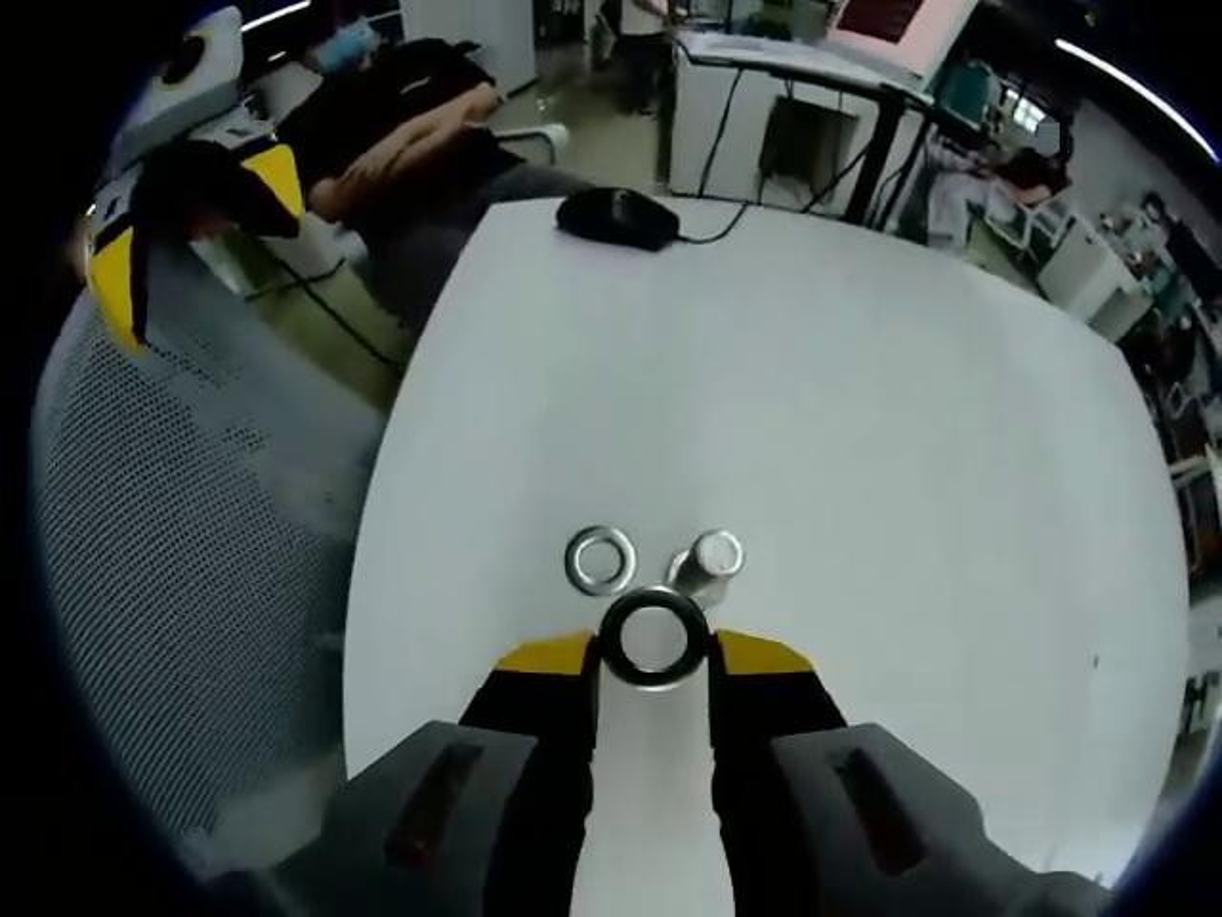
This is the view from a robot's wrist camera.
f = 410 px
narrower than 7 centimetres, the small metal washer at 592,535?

Yes

